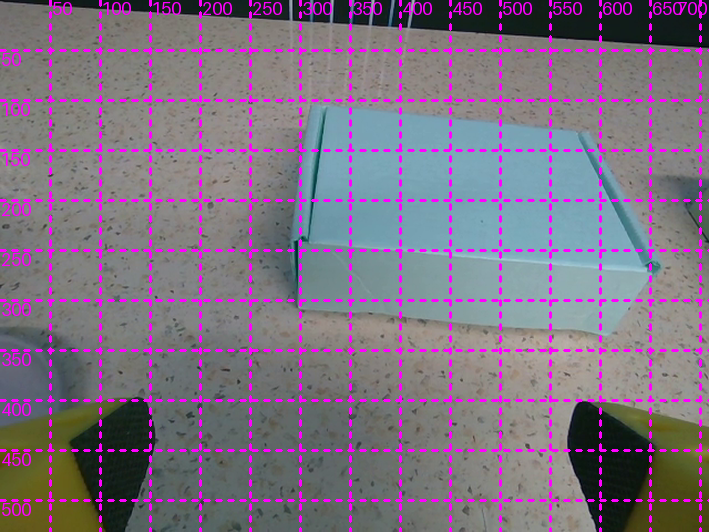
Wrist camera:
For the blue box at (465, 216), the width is 0.15 meters.
